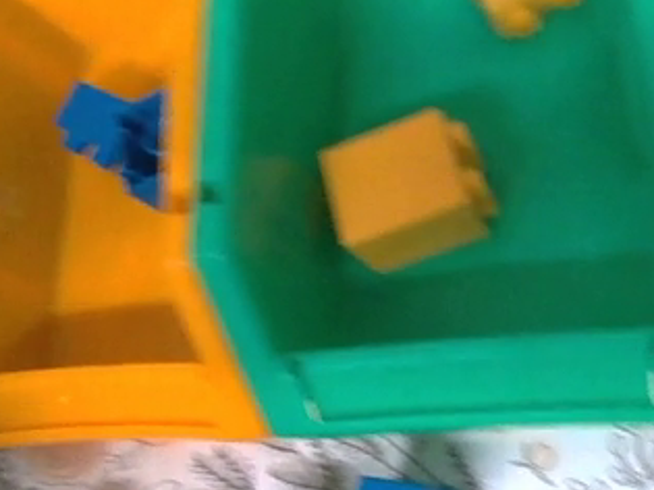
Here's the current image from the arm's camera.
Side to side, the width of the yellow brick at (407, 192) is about 47 millimetres.
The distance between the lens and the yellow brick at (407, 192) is 233 millimetres.
